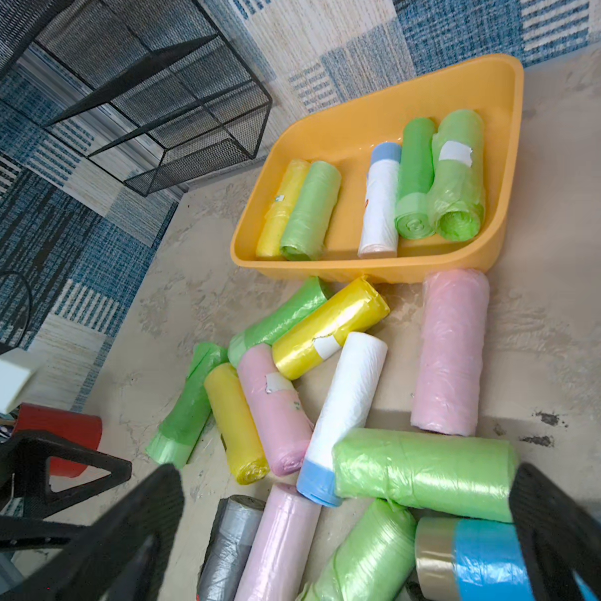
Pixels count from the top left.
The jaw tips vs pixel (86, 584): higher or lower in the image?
In the image, the jaw tips appear higher than pixel (86, 584).

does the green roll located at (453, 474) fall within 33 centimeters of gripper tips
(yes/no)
yes

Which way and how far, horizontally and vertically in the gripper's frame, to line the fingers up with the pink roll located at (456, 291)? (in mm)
Aligning the claw with the pink roll located at (456, 291) in the gripper frame takes 96 millimeters right and 40 millimeters down.

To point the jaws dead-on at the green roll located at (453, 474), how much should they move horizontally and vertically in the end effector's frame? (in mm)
The gripper should go 76 millimeters right and 126 millimeters down.

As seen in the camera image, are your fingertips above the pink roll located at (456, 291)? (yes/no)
No.

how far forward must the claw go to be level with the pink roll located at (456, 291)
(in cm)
The pink roll located at (456, 291): 20.8 centimeters.

